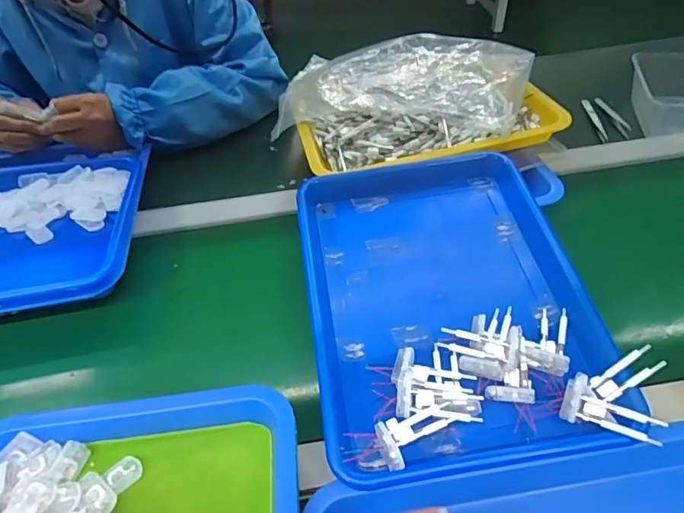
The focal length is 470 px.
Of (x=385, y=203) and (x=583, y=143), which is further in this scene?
(x=583, y=143)

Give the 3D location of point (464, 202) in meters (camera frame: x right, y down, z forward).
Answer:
(0.140, -0.062, 0.541)

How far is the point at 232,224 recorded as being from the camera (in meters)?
0.563

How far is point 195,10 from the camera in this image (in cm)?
71.8

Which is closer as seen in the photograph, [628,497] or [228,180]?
[628,497]

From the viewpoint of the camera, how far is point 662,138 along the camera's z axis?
0.731 m

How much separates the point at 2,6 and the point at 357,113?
1.938 feet

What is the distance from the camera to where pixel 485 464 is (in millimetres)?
372

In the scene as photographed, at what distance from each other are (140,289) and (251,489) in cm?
30.2

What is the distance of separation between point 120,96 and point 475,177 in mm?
490

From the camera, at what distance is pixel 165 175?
70.3cm

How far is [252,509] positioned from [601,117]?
0.694 meters

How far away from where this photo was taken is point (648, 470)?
0.367m

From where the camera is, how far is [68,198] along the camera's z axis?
59.5 cm

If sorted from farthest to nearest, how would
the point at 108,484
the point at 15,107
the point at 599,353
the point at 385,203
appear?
the point at 15,107, the point at 385,203, the point at 599,353, the point at 108,484

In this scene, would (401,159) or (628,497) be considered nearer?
(628,497)

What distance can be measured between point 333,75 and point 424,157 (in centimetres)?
20.9

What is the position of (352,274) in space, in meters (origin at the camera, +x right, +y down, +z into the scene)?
(0.011, 0.018, 0.485)

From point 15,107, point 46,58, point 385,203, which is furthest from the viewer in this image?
point 46,58

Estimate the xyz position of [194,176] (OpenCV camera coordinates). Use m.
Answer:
(-0.223, -0.120, 0.713)

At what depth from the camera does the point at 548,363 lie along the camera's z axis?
1.299ft

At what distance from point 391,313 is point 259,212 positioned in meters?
0.216

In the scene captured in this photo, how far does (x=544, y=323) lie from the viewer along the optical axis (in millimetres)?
431
